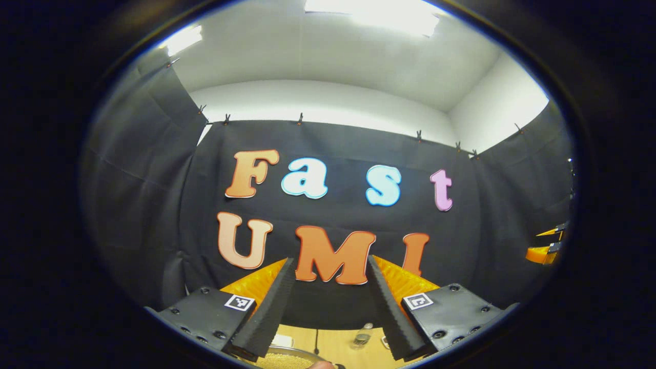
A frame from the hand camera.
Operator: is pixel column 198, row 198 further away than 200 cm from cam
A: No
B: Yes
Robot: A
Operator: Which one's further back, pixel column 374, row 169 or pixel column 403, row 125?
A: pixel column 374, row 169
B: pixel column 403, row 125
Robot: B
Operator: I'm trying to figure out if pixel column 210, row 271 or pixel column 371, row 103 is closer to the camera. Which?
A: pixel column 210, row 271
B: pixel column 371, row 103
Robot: A
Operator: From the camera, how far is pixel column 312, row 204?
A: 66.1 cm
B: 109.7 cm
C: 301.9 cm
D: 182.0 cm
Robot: A
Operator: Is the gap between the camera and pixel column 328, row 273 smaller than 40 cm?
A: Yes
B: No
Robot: B
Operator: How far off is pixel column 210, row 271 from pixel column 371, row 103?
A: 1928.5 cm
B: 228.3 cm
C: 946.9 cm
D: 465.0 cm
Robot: B
